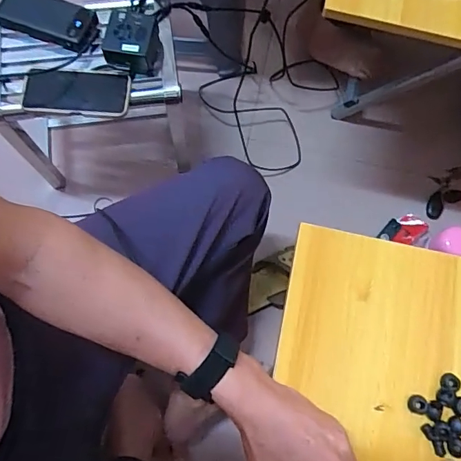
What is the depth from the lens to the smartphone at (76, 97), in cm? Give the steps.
Edges: (24, 88), (130, 96)
Real size across the line of sight ≈ 16.2 cm
Size in pixels = √((130 − 24)² + (96 − 88)²) = 106 px
Focal length ≈ 440 px
Depth = focal length × real size ÷ size in pixels = 440 × 16.2 ÷ 106 = 67.2 cm
